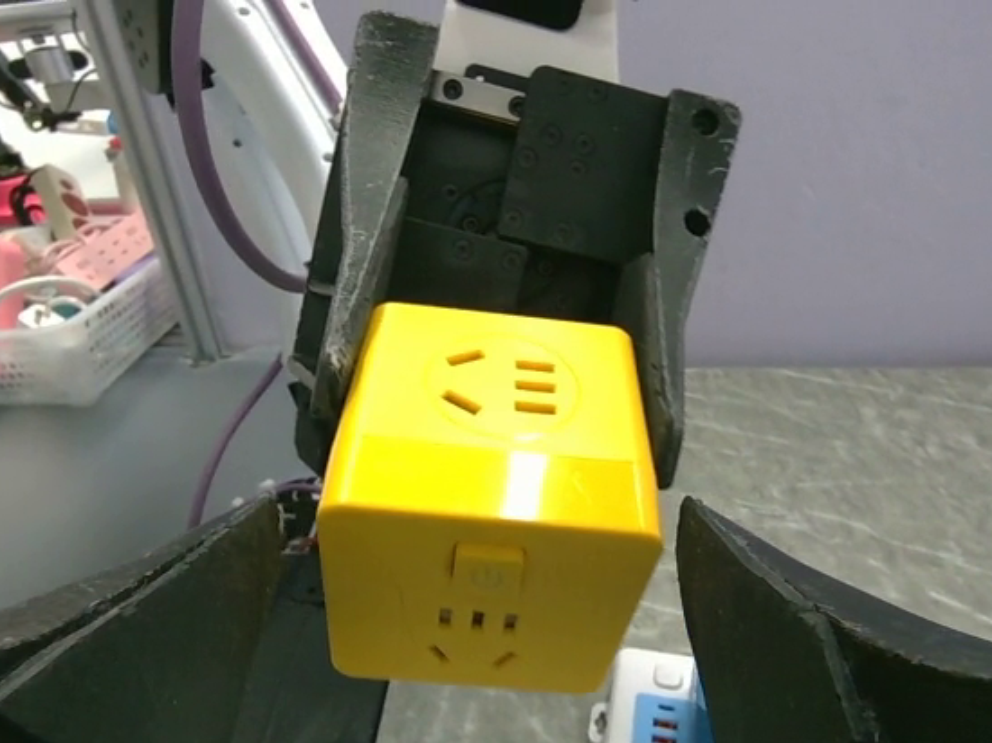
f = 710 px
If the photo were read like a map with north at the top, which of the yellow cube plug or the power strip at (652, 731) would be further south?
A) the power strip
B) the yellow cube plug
A

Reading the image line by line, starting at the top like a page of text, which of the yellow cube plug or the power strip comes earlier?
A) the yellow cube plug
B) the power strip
A

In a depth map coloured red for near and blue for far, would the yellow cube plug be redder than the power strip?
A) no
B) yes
B

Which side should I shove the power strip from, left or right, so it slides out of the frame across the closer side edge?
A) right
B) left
B

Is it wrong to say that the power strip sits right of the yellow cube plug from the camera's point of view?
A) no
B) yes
A

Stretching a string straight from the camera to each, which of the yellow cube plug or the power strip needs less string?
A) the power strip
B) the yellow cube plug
B

